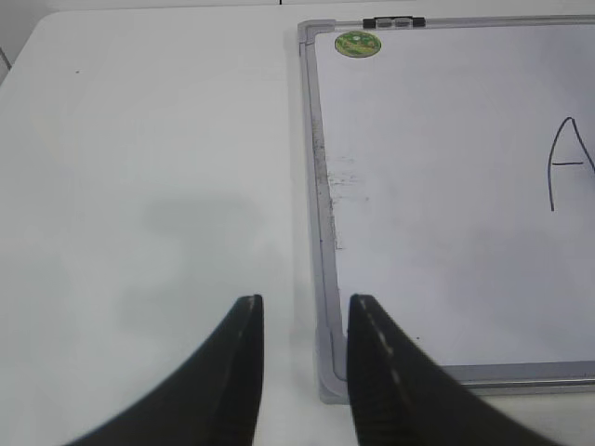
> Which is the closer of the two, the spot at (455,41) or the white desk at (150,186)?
white desk at (150,186)
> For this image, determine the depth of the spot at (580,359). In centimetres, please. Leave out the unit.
31.6
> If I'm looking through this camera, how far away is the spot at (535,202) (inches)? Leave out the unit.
15.7
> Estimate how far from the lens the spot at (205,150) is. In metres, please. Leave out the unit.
0.453
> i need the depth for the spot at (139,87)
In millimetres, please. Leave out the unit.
514
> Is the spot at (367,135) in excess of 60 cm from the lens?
No.
